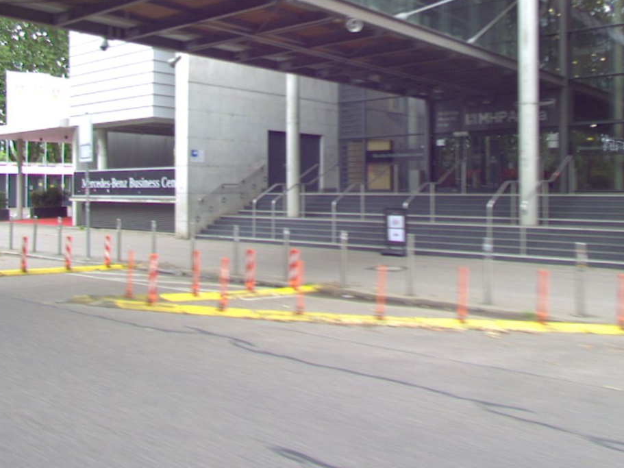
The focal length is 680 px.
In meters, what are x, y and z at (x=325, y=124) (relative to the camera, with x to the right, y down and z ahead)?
(0.55, -4.39, 27.80)

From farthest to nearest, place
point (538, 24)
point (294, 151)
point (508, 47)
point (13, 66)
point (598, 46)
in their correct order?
point (13, 66) > point (598, 46) > point (294, 151) > point (508, 47) > point (538, 24)

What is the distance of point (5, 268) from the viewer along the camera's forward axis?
15.0 m

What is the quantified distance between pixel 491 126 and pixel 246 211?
9.15 metres

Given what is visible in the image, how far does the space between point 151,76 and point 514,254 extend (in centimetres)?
1503

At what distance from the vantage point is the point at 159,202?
24.7m

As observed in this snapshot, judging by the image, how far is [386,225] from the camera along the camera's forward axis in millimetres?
17353

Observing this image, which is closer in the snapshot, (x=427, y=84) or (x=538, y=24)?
(x=538, y=24)

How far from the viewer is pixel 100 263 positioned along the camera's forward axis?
16.8 metres

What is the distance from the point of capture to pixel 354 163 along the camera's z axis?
2795 cm

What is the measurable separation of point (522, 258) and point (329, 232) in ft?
19.6

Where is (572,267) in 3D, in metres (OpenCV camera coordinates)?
(5.48, 0.67, 14.78)

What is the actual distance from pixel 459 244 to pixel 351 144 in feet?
39.6

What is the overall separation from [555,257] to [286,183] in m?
12.8

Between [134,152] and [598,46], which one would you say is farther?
[598,46]

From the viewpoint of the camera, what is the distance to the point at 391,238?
17324 mm

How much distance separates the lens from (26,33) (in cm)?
5272

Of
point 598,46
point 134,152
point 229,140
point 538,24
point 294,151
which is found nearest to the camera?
point 538,24

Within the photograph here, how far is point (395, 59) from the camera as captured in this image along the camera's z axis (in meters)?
18.4

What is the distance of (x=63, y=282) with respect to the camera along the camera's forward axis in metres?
12.3

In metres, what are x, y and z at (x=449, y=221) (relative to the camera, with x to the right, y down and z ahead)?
(3.75, -0.35, 18.94)

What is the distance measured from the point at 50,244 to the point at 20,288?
461 inches

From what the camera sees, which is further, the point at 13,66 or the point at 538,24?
the point at 13,66
